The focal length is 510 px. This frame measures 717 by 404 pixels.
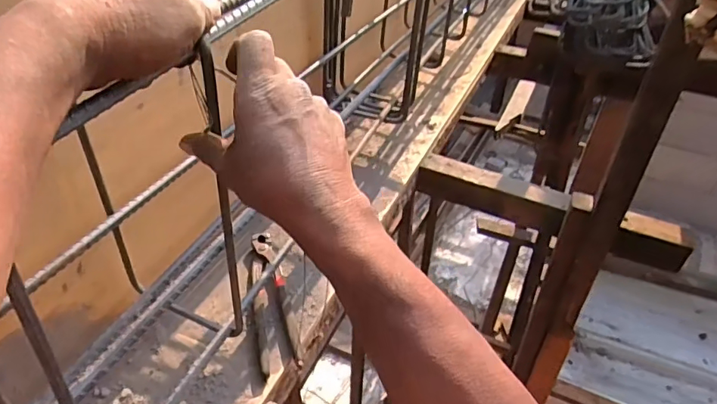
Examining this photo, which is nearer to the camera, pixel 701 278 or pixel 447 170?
pixel 447 170

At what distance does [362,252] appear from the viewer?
1.024 feet

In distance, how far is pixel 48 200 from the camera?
0.466 m

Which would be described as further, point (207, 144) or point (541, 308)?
point (541, 308)

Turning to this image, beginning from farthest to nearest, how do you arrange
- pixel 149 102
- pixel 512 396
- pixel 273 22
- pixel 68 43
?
pixel 273 22
pixel 149 102
pixel 512 396
pixel 68 43

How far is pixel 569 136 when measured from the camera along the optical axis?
1337mm

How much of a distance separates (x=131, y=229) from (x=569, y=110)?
3.795ft

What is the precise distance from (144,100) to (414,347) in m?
0.397

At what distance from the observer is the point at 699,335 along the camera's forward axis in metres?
1.850

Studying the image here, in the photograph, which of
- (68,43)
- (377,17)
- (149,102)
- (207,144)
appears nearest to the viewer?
(68,43)

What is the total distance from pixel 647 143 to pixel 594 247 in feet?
0.631

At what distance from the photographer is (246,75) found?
1.044 feet

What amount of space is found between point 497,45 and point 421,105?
18.04 inches

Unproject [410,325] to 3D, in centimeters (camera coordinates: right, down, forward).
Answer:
(3.2, 7.6, 31.1)

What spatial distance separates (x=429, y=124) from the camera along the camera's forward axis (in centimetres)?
101.3

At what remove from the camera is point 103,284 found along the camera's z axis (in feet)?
1.841

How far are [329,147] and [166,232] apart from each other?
0.381 meters

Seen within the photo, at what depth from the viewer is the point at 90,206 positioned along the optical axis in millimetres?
513

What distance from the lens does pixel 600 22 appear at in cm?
103.5

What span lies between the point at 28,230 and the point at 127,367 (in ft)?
0.671

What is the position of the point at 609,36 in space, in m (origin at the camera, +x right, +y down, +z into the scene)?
(0.513, -0.337, 1.033)

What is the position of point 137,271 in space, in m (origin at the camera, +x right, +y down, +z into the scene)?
(-0.268, 0.084, 0.613)

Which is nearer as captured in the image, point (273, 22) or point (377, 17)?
point (273, 22)
